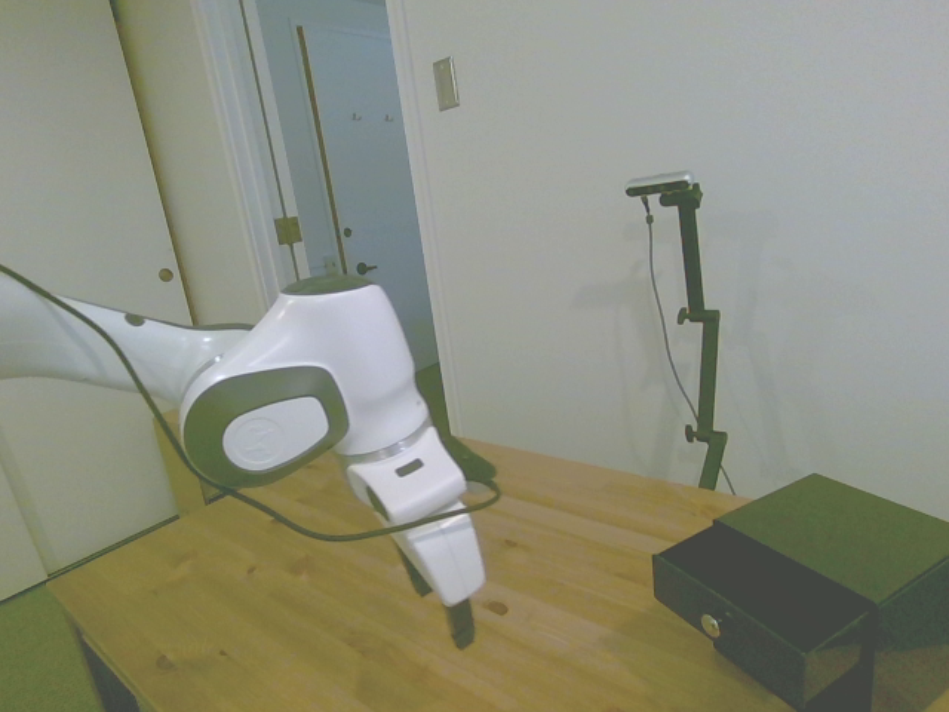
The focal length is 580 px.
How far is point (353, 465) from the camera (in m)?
0.460
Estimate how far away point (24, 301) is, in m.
0.391
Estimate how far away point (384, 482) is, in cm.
44.2
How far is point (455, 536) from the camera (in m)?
0.437
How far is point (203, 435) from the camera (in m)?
0.386
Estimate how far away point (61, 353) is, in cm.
42.5
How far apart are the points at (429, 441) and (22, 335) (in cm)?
29.2
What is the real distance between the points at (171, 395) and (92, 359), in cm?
6.3
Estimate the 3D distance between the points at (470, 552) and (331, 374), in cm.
17.1
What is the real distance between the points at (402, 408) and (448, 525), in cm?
9.6
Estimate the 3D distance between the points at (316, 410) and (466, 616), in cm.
24.2
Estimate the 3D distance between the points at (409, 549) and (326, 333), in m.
0.205
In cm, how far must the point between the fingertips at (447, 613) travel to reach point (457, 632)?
5.8
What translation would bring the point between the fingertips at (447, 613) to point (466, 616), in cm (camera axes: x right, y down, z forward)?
2.0, -2.3, -5.8
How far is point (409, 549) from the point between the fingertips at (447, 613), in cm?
11.8
